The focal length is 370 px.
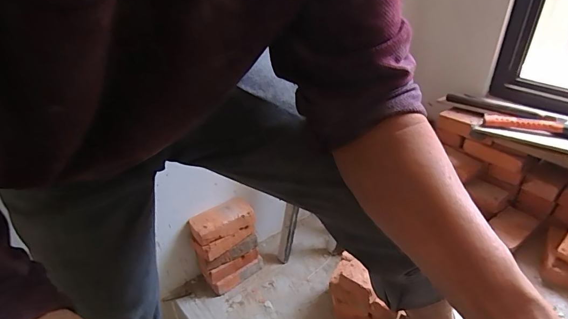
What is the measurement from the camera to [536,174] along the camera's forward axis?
36.80 inches

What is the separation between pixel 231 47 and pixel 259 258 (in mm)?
884

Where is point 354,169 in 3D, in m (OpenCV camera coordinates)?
(0.060, 0.009, 0.316)

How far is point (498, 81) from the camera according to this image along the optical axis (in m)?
1.070

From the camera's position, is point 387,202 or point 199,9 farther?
point 387,202

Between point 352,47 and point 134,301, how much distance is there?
1.687 ft

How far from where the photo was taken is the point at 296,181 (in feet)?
1.294

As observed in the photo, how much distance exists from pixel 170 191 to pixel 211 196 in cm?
13.9

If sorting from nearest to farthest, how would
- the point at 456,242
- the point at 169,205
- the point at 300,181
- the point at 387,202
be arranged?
the point at 456,242, the point at 387,202, the point at 300,181, the point at 169,205

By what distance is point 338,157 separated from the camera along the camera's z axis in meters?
0.337

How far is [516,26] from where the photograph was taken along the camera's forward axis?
99.9 centimetres

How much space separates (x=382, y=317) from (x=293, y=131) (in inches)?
22.20

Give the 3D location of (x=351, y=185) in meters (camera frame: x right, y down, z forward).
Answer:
(0.061, 0.024, 0.332)

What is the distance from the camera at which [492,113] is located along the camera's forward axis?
93.6cm

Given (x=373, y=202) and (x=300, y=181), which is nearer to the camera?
(x=373, y=202)

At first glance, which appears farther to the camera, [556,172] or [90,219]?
[556,172]

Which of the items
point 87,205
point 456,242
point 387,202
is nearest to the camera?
point 456,242

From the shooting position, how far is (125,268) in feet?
1.782

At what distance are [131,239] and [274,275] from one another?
1.943ft

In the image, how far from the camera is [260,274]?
1.055 meters

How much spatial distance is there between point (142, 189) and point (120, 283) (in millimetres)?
145

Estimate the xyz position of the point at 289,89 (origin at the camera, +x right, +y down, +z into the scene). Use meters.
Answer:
(0.006, -0.078, 0.417)

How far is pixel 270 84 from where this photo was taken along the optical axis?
1.378ft
